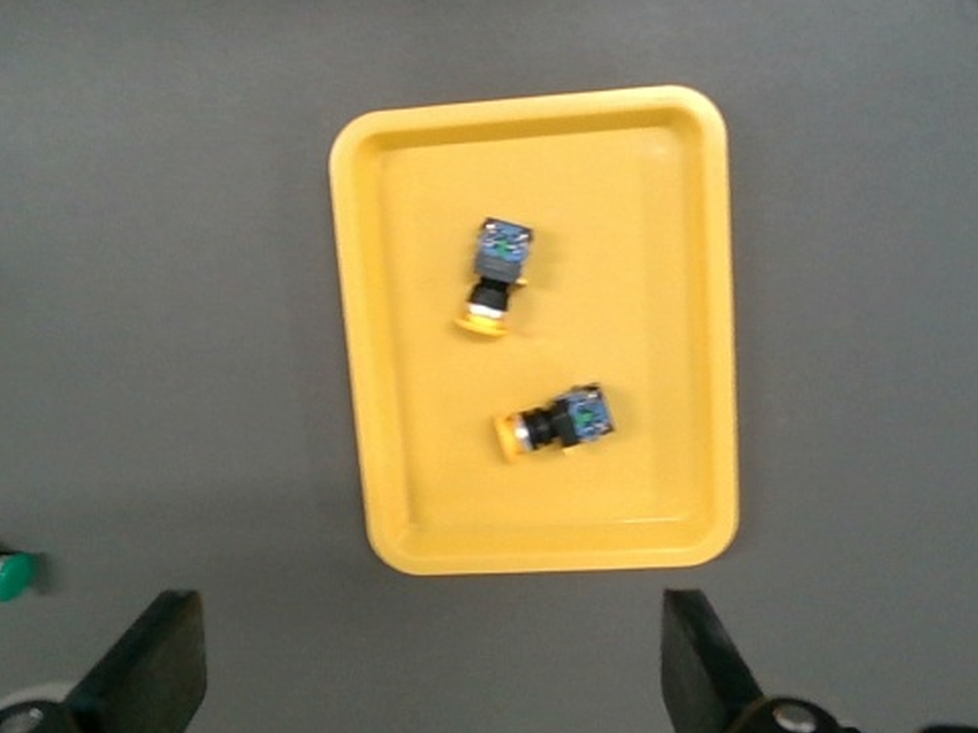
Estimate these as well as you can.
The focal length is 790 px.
The yellow tray seen at (614,175) is at a depth of fifty-five centimetres.
Measured across, the yellow tray seen at (614,175) comes to twenty-seven centimetres.
